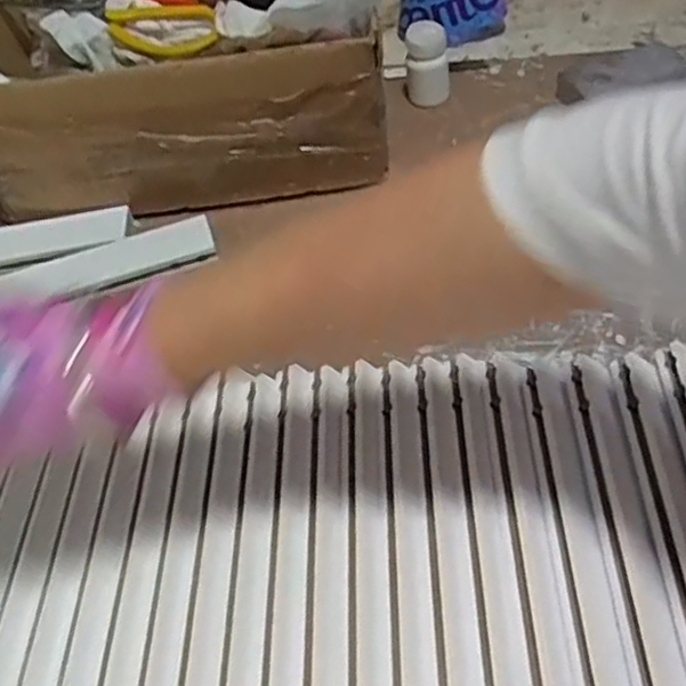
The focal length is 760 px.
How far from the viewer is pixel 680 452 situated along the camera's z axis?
0.388 m

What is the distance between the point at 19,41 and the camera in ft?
2.272

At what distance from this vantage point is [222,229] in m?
0.627

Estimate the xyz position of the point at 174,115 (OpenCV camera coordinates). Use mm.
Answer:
(-124, -168, 557)

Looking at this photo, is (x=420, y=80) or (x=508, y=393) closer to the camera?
(x=508, y=393)

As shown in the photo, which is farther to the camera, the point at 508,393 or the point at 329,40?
the point at 329,40

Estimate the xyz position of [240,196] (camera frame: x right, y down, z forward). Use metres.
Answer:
(-0.083, -0.118, 0.612)

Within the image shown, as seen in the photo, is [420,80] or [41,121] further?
[420,80]

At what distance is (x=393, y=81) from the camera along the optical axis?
710 millimetres

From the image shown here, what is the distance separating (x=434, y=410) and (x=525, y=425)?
5.0cm

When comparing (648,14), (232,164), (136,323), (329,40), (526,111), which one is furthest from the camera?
(648,14)

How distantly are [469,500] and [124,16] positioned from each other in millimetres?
515

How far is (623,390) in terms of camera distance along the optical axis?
412 mm

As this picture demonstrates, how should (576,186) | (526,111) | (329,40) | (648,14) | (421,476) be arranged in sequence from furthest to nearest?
(648,14), (526,111), (329,40), (421,476), (576,186)

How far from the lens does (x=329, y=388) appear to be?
0.436 meters

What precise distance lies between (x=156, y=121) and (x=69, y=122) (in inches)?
2.51

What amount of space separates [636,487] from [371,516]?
0.438ft

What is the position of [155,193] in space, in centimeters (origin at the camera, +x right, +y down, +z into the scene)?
(-15.0, -12.0, 60.9)

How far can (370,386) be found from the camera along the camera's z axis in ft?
1.415

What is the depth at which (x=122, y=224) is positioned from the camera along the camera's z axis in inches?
23.46

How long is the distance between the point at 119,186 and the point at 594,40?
49.1 centimetres

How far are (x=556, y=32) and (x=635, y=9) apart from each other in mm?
87

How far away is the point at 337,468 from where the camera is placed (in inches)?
15.85
